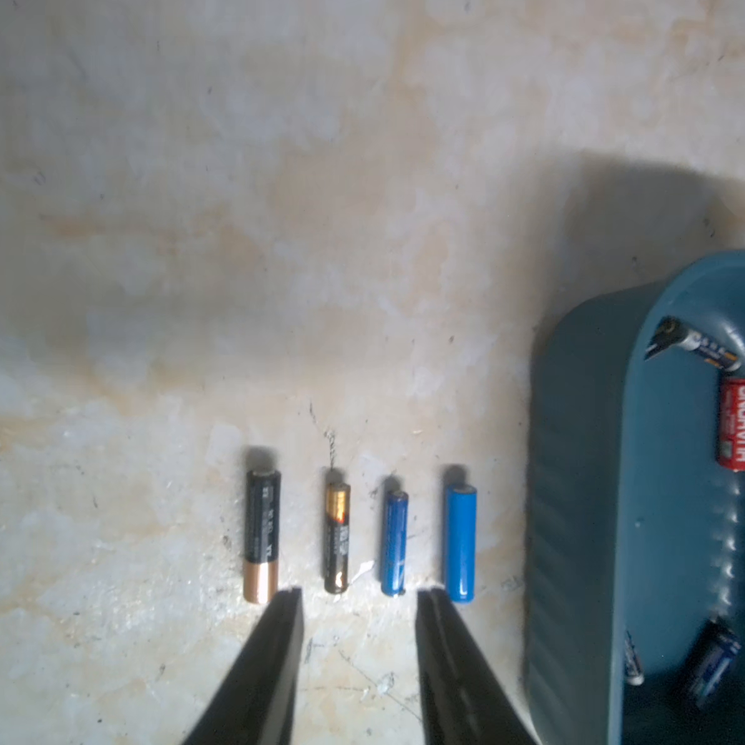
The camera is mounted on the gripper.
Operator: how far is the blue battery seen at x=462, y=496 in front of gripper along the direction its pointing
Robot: approximately 8.0 cm
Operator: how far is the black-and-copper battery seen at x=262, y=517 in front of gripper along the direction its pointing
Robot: approximately 5.9 cm
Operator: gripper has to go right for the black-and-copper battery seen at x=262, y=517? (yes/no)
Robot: no
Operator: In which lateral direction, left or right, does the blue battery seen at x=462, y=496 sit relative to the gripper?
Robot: right
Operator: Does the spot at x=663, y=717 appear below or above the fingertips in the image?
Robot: below
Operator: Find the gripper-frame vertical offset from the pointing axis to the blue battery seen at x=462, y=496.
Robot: 4.3 cm down
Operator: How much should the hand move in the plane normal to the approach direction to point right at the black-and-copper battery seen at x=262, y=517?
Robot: 4.3 cm to the left / 3.3 cm down
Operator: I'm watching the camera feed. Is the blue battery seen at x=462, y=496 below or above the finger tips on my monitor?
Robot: above
